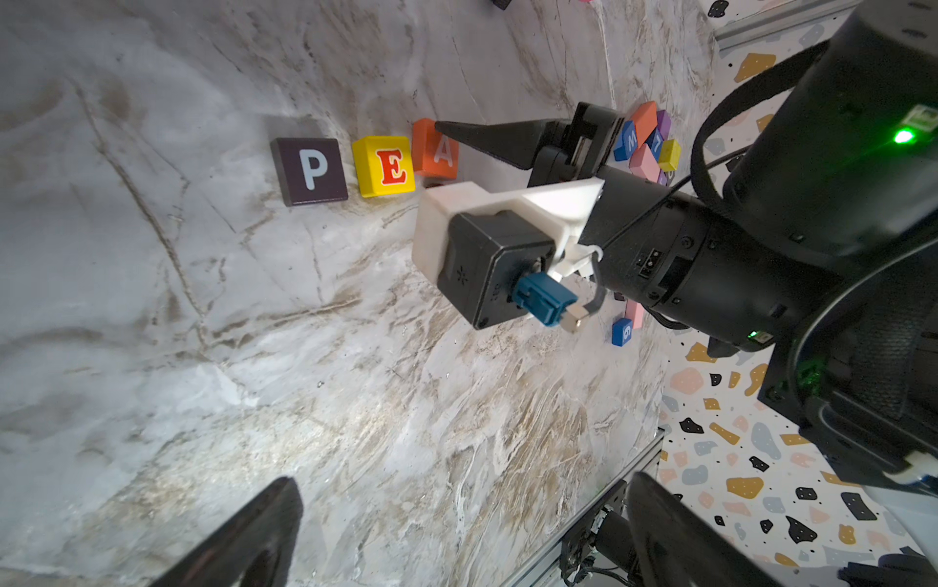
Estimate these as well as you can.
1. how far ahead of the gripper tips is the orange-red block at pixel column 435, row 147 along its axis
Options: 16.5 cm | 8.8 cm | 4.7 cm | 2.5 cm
16.5 cm
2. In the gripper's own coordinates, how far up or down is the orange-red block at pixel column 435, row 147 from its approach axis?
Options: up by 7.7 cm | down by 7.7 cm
up by 7.7 cm
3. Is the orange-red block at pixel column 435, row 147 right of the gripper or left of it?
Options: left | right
left
